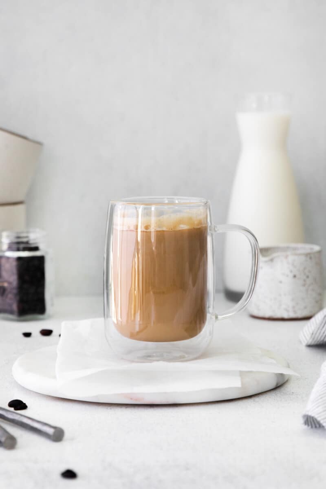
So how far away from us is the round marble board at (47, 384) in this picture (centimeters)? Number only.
67.7

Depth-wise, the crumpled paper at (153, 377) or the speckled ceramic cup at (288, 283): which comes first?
crumpled paper

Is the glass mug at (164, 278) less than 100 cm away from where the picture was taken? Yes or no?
yes

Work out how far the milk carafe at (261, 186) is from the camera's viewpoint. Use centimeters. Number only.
100.7

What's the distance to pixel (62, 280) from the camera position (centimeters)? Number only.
109.8

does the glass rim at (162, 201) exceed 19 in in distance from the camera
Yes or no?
yes

